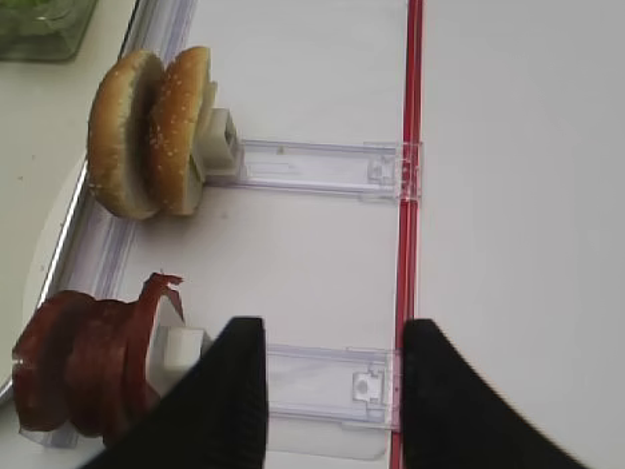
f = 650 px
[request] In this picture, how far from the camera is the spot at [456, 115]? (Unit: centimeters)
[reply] 40.3 cm
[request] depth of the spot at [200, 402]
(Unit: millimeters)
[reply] 88 mm
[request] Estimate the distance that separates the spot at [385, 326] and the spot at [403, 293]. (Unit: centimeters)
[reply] 2.2 cm
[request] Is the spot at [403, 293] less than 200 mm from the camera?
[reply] no
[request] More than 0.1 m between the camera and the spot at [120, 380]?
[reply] yes
